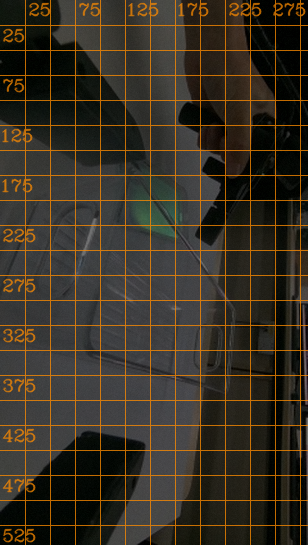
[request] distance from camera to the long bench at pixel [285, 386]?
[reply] 120.4cm.
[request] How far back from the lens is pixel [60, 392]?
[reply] 19.7cm.
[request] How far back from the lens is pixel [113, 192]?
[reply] 14.2cm.
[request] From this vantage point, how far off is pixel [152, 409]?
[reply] 30.5cm.
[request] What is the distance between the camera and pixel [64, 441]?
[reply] 19.8cm.
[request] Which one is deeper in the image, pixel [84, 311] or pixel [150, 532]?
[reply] Pixel [150, 532].
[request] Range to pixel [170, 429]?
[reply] 34.3cm.
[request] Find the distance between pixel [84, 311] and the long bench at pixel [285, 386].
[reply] 133.3cm.
